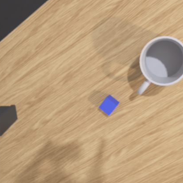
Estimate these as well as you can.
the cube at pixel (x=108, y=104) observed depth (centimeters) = 43
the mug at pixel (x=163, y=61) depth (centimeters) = 40
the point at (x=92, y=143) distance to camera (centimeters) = 49
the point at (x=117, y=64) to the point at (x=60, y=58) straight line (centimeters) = 12
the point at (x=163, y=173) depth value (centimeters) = 45
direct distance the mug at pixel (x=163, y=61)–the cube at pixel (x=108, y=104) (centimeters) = 14
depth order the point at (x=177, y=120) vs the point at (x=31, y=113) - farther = point at (x=31, y=113)
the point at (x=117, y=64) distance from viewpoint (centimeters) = 44
